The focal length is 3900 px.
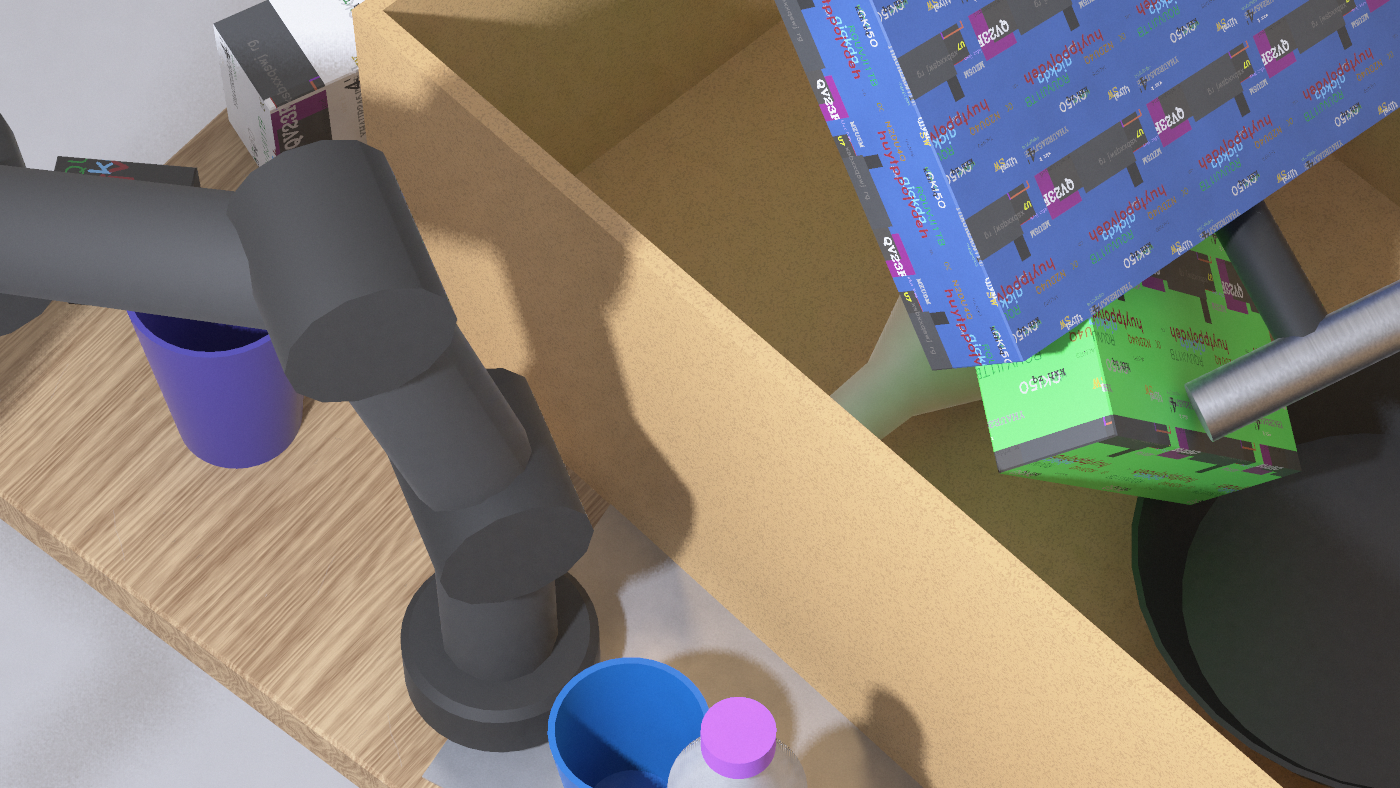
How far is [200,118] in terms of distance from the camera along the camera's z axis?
300.5 centimetres

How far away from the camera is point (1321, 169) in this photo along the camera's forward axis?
1.901 metres

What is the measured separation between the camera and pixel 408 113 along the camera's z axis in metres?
1.699

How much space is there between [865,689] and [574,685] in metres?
0.134

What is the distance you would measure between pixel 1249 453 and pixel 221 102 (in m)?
1.480

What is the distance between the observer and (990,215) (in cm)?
155.7

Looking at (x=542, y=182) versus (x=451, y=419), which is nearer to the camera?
(x=451, y=419)

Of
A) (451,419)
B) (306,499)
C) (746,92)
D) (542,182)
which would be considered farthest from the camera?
(746,92)

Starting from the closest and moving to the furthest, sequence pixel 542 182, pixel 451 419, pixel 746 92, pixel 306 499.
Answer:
pixel 451 419, pixel 542 182, pixel 306 499, pixel 746 92

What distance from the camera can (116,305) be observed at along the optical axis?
4.951ft

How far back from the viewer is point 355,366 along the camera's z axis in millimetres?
1447

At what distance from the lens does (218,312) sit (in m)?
1.472

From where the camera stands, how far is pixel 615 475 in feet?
5.813

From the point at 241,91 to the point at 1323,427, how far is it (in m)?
0.536

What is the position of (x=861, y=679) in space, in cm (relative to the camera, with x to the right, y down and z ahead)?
(7.0, 12.4, 169.7)

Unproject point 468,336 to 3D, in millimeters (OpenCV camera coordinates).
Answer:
(-107, -27, 1807)

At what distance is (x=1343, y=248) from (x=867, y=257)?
229mm

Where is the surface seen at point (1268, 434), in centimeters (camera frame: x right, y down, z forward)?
(24.9, 1.8, 171.2)

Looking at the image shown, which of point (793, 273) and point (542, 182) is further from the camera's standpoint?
point (793, 273)

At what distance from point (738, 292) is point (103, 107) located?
1.257m

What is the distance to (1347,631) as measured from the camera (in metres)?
1.754

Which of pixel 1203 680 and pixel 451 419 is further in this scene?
pixel 1203 680

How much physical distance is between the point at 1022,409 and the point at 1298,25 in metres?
0.215
